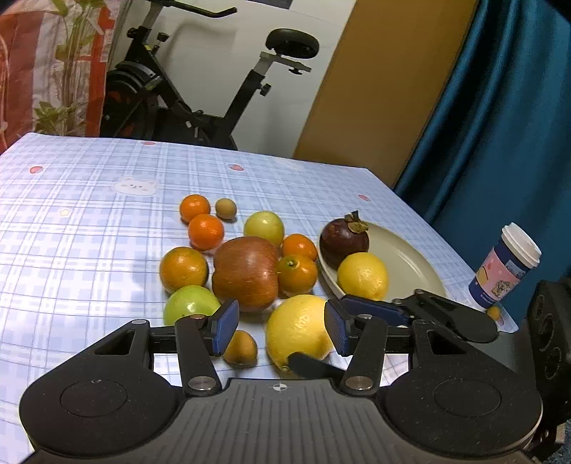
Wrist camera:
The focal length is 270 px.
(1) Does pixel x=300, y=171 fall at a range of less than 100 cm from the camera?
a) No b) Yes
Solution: b) Yes
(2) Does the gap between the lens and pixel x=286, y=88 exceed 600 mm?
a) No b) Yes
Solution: b) Yes
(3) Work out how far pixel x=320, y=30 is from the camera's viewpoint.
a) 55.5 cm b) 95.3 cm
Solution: b) 95.3 cm
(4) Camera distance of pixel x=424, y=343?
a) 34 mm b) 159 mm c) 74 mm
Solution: c) 74 mm
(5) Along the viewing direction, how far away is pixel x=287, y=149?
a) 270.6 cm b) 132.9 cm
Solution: b) 132.9 cm
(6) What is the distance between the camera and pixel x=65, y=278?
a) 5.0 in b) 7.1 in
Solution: b) 7.1 in
